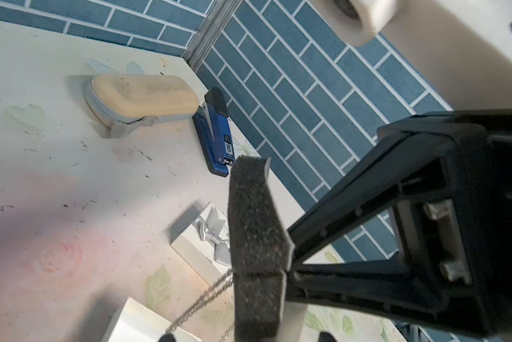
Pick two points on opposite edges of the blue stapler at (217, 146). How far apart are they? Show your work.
Real size ≈ 14.4 cm
Endpoints: (205, 95), (225, 176)
Size in pixels = √((225 - 205)² + (176 - 95)²) = 83 px
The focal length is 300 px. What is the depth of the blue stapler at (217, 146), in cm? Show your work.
Distance = focal length · real size / size in pixels = 300 · 14.4 / 83 = 52.0 cm
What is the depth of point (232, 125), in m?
0.622
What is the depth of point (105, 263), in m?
0.270
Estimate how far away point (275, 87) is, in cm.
65.2
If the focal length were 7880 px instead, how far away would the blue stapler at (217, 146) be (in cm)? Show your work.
Distance = focal length · real size / size in pixels = 7880 · 14.4 / 83 = 1367.1 cm
